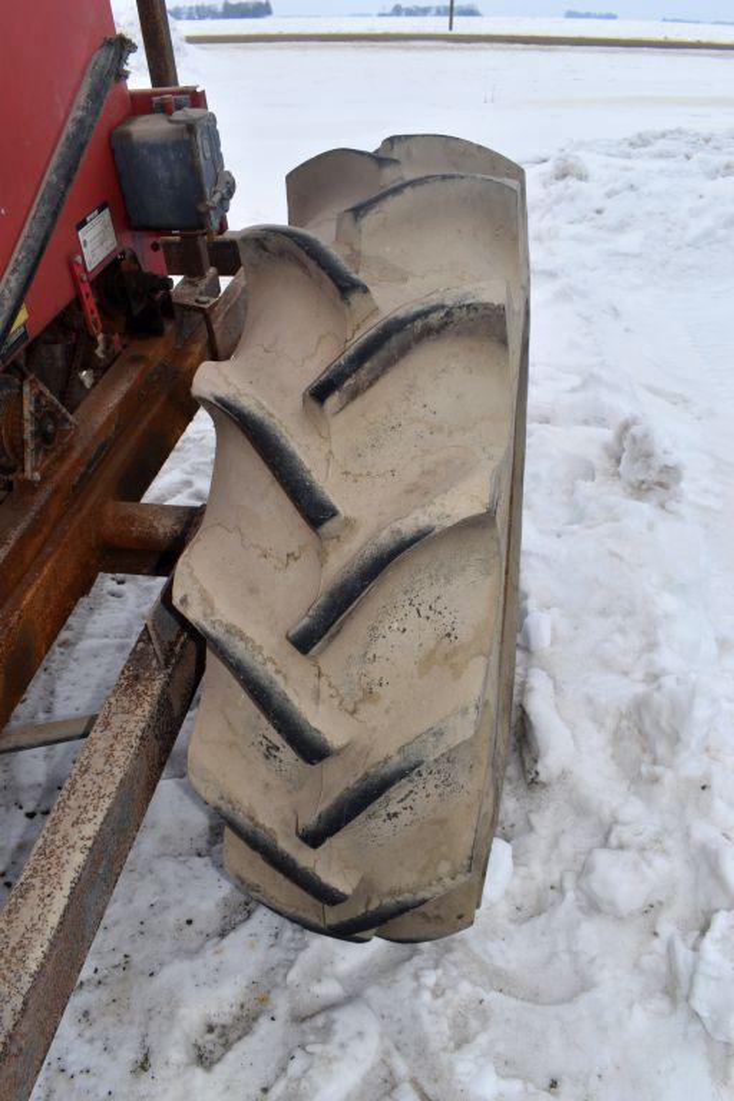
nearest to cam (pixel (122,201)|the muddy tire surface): the muddy tire surface
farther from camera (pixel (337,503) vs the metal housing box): the metal housing box
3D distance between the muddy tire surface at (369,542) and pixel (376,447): 0.19 metres
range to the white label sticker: 2.57 metres
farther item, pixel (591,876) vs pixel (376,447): pixel (591,876)
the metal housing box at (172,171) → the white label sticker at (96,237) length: 0.21 metres
